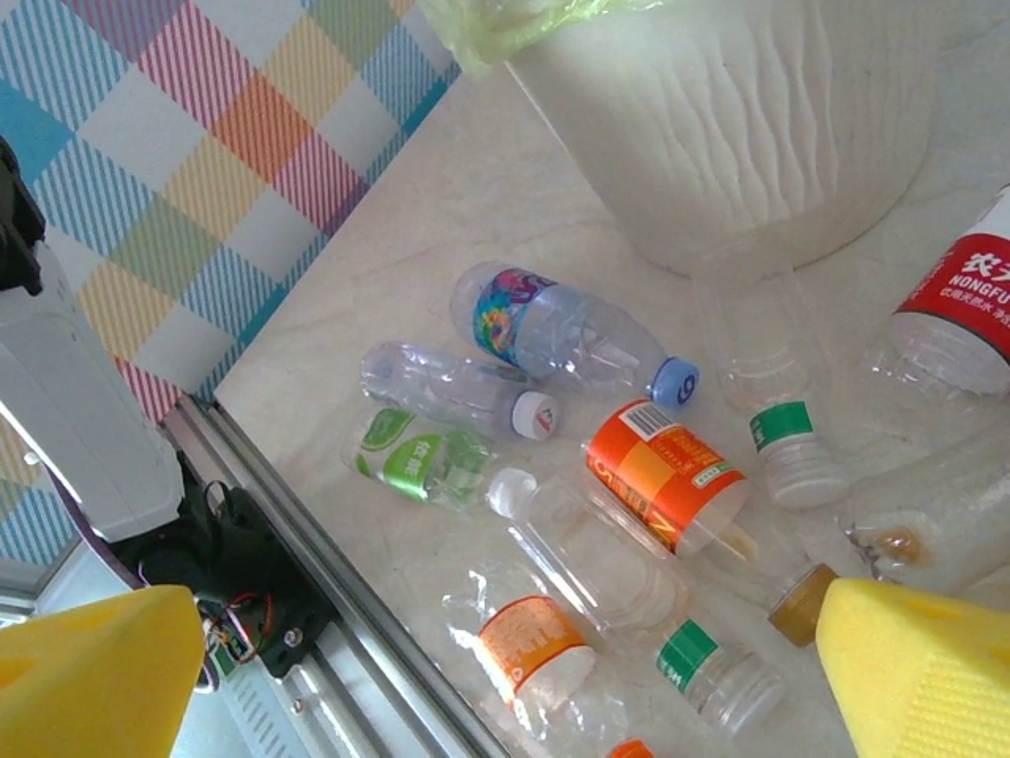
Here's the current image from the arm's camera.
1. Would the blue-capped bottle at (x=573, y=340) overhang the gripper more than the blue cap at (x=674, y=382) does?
yes
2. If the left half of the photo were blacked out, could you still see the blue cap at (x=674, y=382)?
yes
